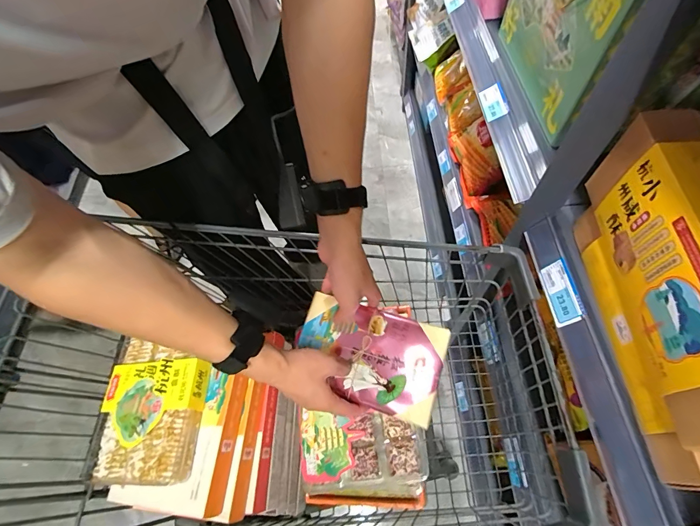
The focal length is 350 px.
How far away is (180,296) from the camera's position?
342 mm

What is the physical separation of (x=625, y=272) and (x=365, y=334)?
0.312 meters

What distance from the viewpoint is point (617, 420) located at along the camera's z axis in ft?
1.230

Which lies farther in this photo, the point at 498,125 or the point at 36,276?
the point at 498,125

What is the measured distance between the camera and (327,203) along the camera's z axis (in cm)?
37.5

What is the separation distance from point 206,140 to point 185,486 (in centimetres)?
43.6

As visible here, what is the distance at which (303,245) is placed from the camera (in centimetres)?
52.8

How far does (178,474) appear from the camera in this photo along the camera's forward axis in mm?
428

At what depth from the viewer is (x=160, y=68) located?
0.373 m

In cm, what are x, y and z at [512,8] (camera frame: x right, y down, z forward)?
(29.6, -46.2, 64.1)

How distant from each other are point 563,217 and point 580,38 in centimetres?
23.1

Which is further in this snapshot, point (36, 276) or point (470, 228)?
point (470, 228)

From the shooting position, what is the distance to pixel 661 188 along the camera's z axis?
12.52 inches

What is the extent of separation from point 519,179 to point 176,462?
60.8 cm

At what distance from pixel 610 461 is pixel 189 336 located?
0.460 meters

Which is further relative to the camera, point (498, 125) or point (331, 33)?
point (498, 125)

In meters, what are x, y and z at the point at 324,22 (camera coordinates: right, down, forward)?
(-0.022, -0.205, 0.301)

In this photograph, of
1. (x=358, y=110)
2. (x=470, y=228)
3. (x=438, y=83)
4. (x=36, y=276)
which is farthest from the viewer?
(x=438, y=83)

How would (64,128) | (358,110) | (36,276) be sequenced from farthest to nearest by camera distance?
(64,128) → (358,110) → (36,276)

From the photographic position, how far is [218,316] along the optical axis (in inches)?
14.34

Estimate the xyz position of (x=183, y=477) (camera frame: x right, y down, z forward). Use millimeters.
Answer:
(-205, 264, 433)

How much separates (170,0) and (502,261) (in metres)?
0.517

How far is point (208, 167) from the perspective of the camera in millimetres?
478
